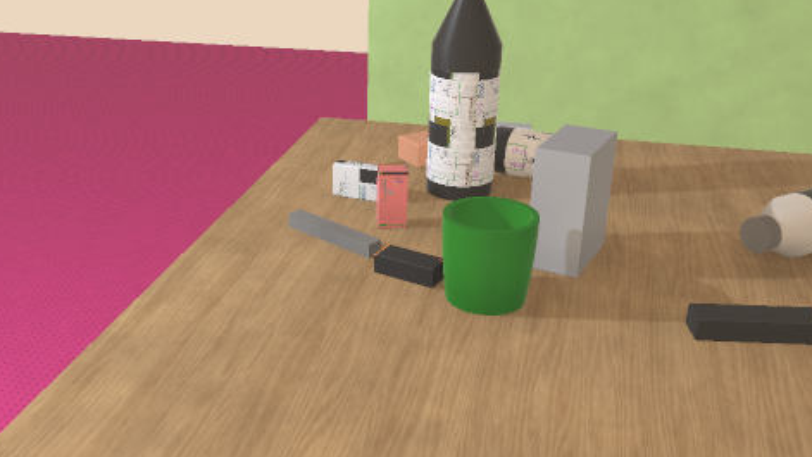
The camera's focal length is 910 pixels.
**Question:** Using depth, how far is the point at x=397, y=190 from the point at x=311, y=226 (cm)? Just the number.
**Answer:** 8

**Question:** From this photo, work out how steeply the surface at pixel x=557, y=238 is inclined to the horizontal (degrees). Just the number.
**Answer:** 90

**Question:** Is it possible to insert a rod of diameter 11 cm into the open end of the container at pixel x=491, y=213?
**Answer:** no

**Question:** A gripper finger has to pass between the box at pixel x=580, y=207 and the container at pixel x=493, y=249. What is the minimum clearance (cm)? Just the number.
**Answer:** 3

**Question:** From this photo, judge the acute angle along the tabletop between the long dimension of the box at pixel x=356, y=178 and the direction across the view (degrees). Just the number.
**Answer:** 18

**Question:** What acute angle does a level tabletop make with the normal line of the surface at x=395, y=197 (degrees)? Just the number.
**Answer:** 0

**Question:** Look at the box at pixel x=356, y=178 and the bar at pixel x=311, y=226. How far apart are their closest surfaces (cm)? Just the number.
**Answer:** 7

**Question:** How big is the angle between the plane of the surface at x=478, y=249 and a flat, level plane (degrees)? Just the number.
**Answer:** 88

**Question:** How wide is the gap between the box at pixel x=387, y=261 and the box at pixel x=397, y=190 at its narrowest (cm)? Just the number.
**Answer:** 7

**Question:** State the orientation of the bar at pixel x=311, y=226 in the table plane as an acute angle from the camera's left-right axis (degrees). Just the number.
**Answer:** 40

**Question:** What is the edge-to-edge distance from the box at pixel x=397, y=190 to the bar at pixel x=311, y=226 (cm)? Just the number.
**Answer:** 4

